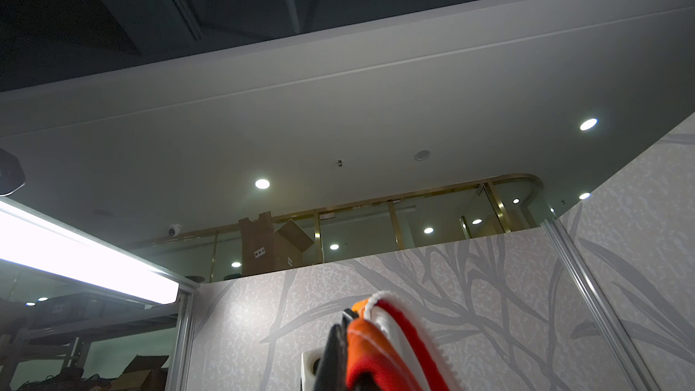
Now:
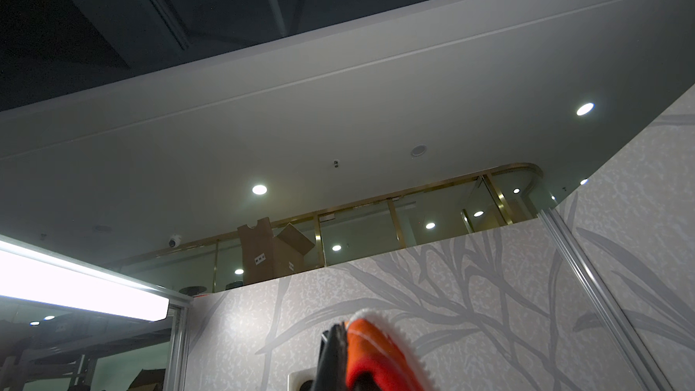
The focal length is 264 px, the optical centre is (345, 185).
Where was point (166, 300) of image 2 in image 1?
[176, 285]
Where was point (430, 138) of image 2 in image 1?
[434, 144]
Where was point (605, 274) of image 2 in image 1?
[604, 284]
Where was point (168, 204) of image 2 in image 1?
[171, 193]
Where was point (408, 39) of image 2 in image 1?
[420, 44]
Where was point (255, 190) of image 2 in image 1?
[258, 185]
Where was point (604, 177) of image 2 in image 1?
[609, 190]
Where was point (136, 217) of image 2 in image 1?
[138, 204]
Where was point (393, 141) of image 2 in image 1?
[397, 144]
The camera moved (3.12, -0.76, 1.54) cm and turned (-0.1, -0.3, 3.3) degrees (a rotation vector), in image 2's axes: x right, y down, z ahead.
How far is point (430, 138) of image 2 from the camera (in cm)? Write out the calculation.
Same point in image 1: (434, 144)
Lens distortion: small
With the camera's turn undone = (434, 144) rotated by (0.1, 0.3, -3.3) degrees = (433, 138)
Shift in x = 433 - 430 = 3 px, too small to triangulate
Depth by eye: about 212.7 cm
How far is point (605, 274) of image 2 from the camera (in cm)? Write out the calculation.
Same point in image 1: (604, 284)
Lens distortion: small
With the camera's turn undone = (604, 284) rotated by (0.1, 0.3, -3.3) degrees = (612, 269)
Shift in x = 612 - 605 = 7 px, too small to triangulate
Depth by eye: about 59.9 cm
